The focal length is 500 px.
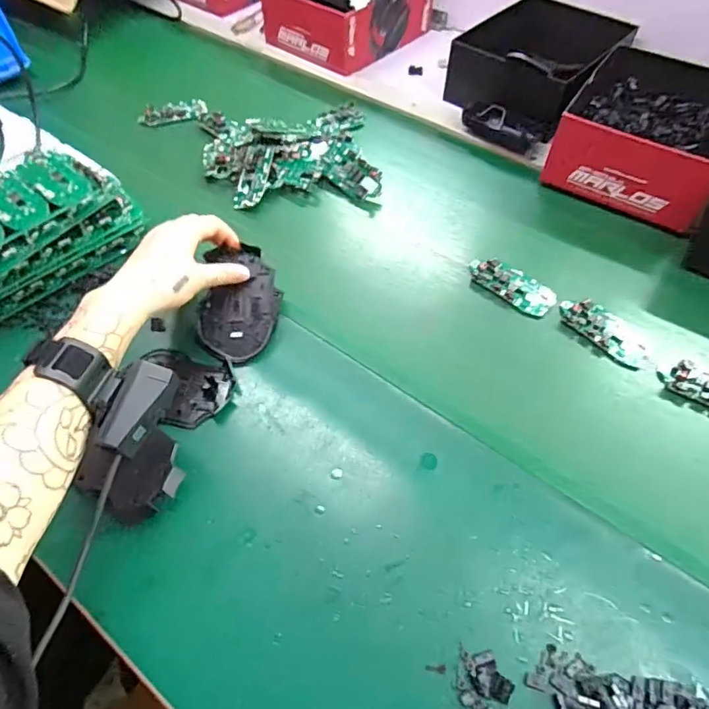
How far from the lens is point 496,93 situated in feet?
2.275

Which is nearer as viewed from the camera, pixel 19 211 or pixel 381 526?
pixel 381 526

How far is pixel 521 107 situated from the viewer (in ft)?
2.227

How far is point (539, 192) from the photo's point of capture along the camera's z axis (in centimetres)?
65.7

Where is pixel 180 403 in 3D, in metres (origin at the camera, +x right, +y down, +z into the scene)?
(-0.159, 0.045, 0.460)

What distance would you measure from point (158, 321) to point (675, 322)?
21.75 inches

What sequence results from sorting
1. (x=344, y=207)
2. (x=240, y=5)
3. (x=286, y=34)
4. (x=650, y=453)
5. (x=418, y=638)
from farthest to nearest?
(x=240, y=5) > (x=286, y=34) > (x=344, y=207) > (x=650, y=453) > (x=418, y=638)

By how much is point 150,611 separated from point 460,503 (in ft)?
0.834

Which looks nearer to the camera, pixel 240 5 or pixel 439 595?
pixel 439 595

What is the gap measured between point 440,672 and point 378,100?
75.2cm

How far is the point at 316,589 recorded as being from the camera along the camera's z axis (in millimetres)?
381

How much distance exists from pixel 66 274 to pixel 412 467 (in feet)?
1.412

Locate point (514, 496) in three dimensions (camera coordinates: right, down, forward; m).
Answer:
(0.135, 0.120, 0.423)

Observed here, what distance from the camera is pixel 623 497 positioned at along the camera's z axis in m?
0.424

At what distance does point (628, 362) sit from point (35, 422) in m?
0.516

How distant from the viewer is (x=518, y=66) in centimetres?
67.0

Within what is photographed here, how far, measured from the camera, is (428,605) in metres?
0.375

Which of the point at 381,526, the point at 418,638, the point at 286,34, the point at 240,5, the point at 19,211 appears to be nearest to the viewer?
the point at 418,638

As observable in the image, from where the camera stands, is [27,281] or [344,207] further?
[344,207]

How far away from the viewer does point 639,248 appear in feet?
1.955

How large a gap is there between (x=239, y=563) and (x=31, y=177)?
46.0cm

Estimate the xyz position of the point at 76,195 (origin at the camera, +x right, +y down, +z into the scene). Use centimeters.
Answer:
(-29.6, -17.0, 53.5)

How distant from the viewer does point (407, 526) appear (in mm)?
409
